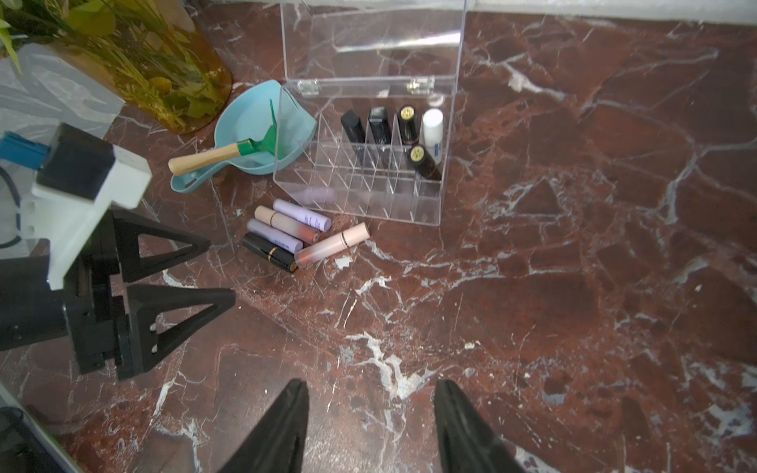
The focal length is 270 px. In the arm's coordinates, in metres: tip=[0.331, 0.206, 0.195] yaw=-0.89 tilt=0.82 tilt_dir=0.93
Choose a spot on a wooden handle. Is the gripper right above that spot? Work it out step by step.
Wooden handle: at (205, 157)
Going straight down, the gripper lands at: (417, 354)
Gap right in the image: about -0.265 m
Gap up in the image: about 0.222 m
Image right, in the arm's axes = (cos(yaw), sin(yaw)) = (cos(-0.89), sin(-0.89)) = (0.629, -0.777)
Image up, in the arm's axes = (-sin(yaw), cos(yaw)) = (0.777, 0.629)
Move = gap right * image right + gap up * image up = -0.265 * (0.629, -0.777) + 0.222 * (0.777, 0.629) = (0.006, 0.346) m
Goal = tip + move = (0.331, 0.206) + (0.006, 0.346) = (0.337, 0.552) m
Distance to move = sqrt(0.006^2 + 0.346^2) = 0.346 m
Lined up (within 0.02 m)? 0.346 >= 0.02, so no
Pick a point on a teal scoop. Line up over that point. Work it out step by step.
Teal scoop: at (254, 122)
Going straight down, the gripper lands at: (417, 354)
Gap right in the image: about -0.232 m
Gap up in the image: about 0.303 m
Image right, in the arm's axes = (cos(yaw), sin(yaw)) = (cos(-0.89), sin(-0.89)) = (0.629, -0.777)
Image up, in the arm's axes = (-sin(yaw), cos(yaw)) = (0.777, 0.629)
Move = gap right * image right + gap up * image up = -0.232 * (0.629, -0.777) + 0.303 * (0.777, 0.629) = (0.090, 0.371) m
Goal = tip + move = (0.331, 0.206) + (0.090, 0.371) = (0.421, 0.577) m
Distance to move = sqrt(0.090^2 + 0.371^2) = 0.382 m
Lined up already (within 0.02 m)? 0.382 >= 0.02, so no
